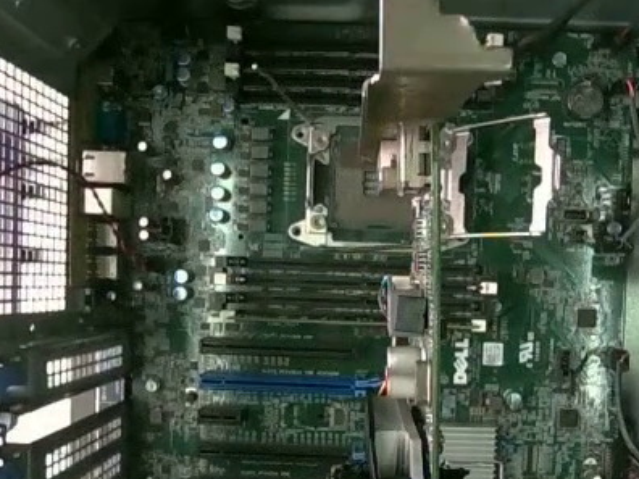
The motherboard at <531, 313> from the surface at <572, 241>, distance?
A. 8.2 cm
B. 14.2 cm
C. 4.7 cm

C

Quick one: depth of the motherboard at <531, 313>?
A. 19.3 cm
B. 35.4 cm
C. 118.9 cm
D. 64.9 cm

B

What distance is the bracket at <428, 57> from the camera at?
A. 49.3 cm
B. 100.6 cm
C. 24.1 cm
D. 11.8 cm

D

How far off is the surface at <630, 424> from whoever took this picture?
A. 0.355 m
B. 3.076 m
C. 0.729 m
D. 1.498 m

A

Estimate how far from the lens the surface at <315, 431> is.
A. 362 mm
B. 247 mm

A

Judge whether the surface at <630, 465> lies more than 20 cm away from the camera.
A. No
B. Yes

B

